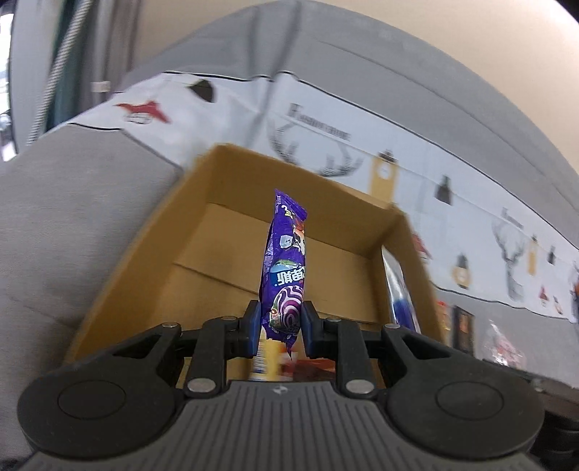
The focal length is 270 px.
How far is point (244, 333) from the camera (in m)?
0.100
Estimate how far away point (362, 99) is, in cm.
47.8
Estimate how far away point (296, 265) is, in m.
0.172
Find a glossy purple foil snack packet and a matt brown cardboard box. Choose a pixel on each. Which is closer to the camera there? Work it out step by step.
Glossy purple foil snack packet: pixel (286, 268), depth ≈ 16.9 cm
Matt brown cardboard box: pixel (144, 254), depth ≈ 20.7 cm
Comparison: 16.9 < 20.7
Closer: glossy purple foil snack packet
